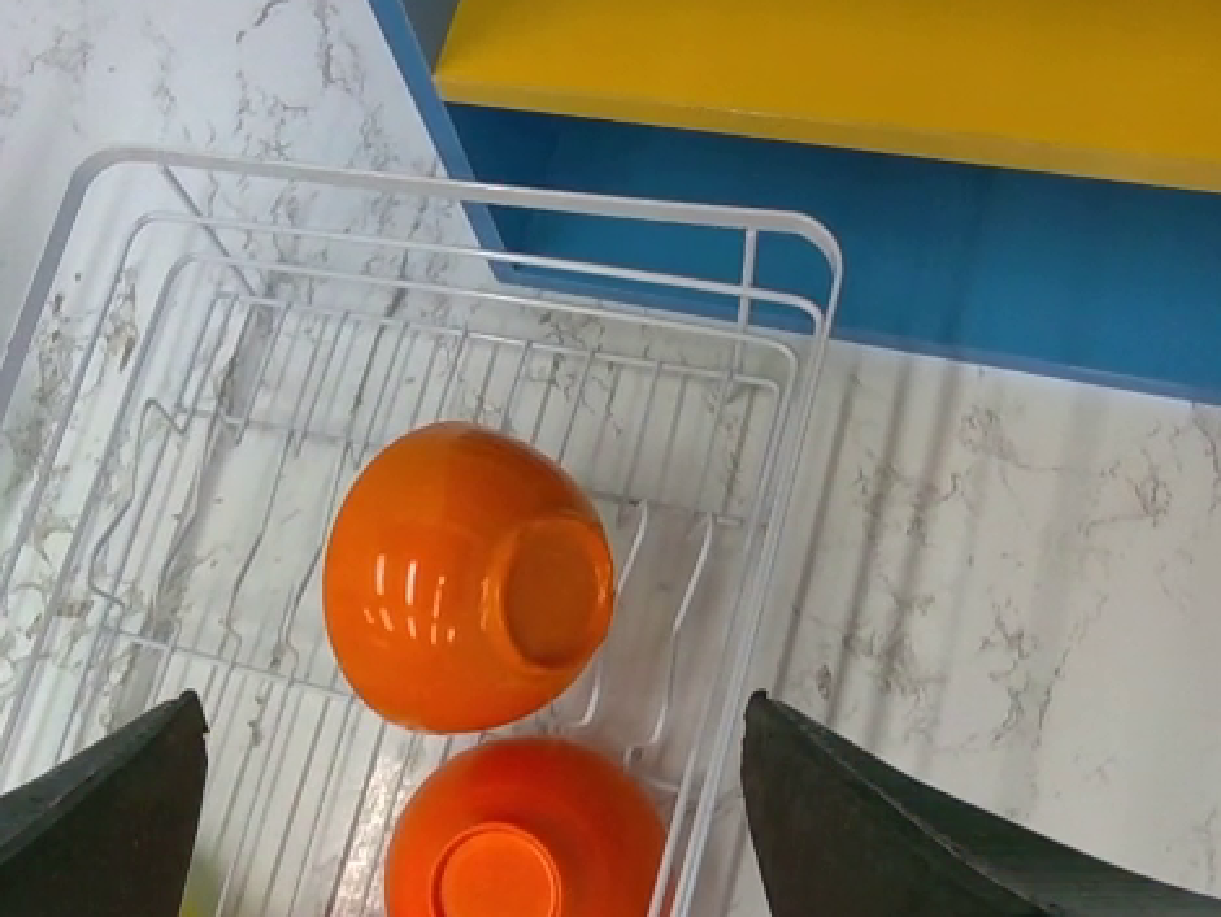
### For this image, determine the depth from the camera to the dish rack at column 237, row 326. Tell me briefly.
Depth: 51.5 centimeters.

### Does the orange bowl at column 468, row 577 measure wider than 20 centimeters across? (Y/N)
N.

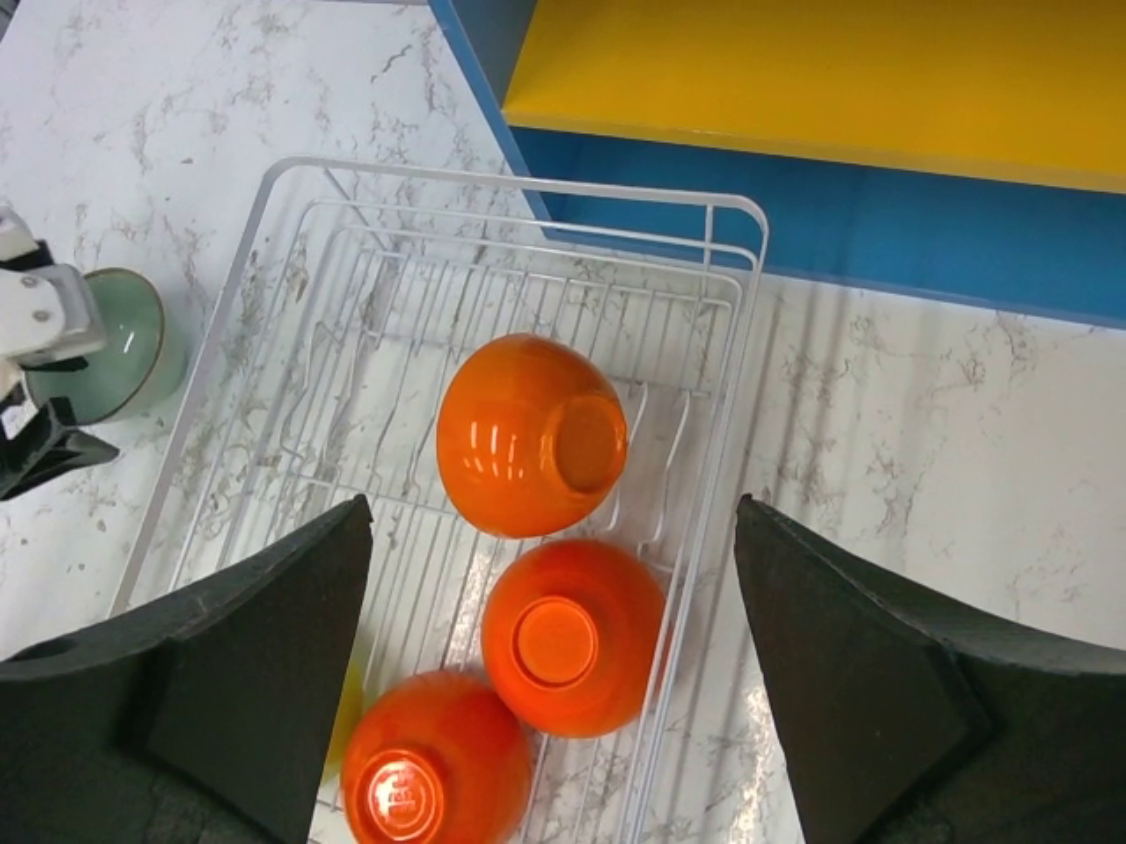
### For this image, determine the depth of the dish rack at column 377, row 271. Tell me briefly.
Depth: 52.5 centimeters.

